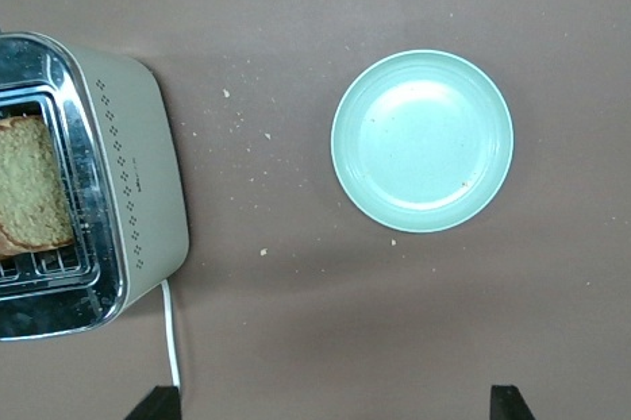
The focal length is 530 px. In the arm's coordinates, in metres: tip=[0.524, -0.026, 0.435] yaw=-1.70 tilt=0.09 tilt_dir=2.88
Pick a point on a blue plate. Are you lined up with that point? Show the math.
Blue plate: pixel (422, 138)
Where the gripper would land: (365, 187)
Offset right in the image ≈ 0.064 m
Offset up in the image ≈ 0.054 m
Image right, in the arm's axes = (cos(yaw), sin(yaw)) = (cos(-1.70), sin(-1.70)) = (-0.129, -0.992)
Image up, in the arm's axes = (-sin(yaw), cos(yaw)) = (0.992, -0.129)
Move = offset right * image right + offset up * image up = 0.064 * (-0.129, -0.992) + 0.054 * (0.992, -0.129) = (0.045, -0.070) m
New position = tip + move = (0.524, -0.026) + (0.045, -0.070) = (0.569, -0.096) m
Length of the move = sqrt(0.045^2 + (-0.070)^2) = 0.083 m
Lined up (within 0.02 m)? 0.083 >= 0.02, so no
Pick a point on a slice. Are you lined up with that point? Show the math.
Slice: pixel (7, 162)
Where the gripper would land: (365, 187)
Offset right in the image ≈ -0.265 m
Offset up in the image ≈ 0.052 m
Image right, in the arm's axes = (cos(yaw), sin(yaw)) = (cos(-1.70), sin(-1.70)) = (-0.129, -0.992)
Image up, in the arm's axes = (-sin(yaw), cos(yaw)) = (0.992, -0.129)
Move = offset right * image right + offset up * image up = -0.265 * (-0.129, -0.992) + 0.052 * (0.992, -0.129) = (0.086, 0.256) m
New position = tip + move = (0.524, -0.026) + (0.086, 0.256) = (0.610, 0.230) m
Length of the move = sqrt(0.086^2 + 0.256^2) = 0.270 m
Lined up (within 0.02 m)? 0.270 >= 0.02, so no
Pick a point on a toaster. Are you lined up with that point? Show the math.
Toaster: pixel (97, 99)
Where the gripper would land: (365, 187)
Offset right in the image ≈ -0.218 m
Offset up in the image ≈ 0.100 m
Image right, in the arm's axes = (cos(yaw), sin(yaw)) = (cos(-1.70), sin(-1.70)) = (-0.129, -0.992)
Image up, in the arm's axes = (-sin(yaw), cos(yaw)) = (0.992, -0.129)
Move = offset right * image right + offset up * image up = -0.218 * (-0.129, -0.992) + 0.100 * (0.992, -0.129) = (0.127, 0.203) m
New position = tip + move = (0.524, -0.026) + (0.127, 0.203) = (0.651, 0.177) m
Length of the move = sqrt(0.127^2 + 0.203^2) = 0.239 m
Lined up (within 0.02 m)? 0.239 >= 0.02, so no
